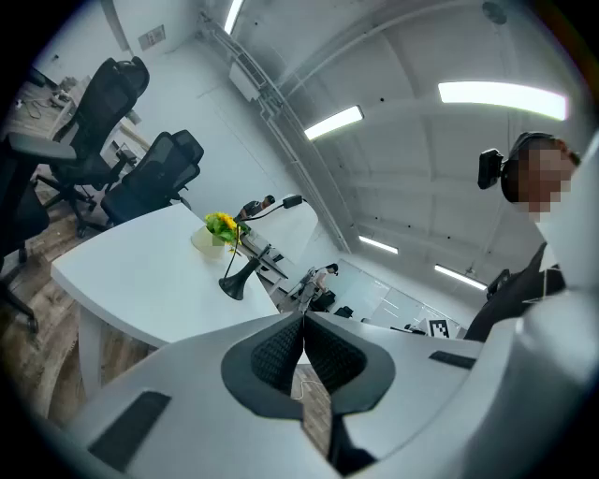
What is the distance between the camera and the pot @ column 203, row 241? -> 474 millimeters.
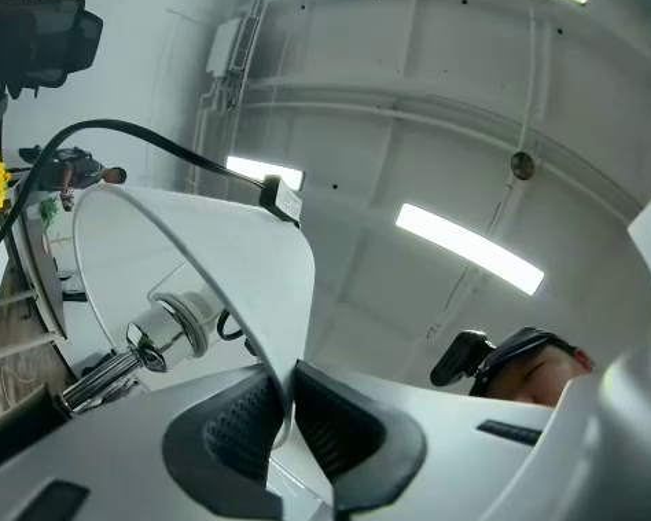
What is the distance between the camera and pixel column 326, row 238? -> 2946 millimeters.
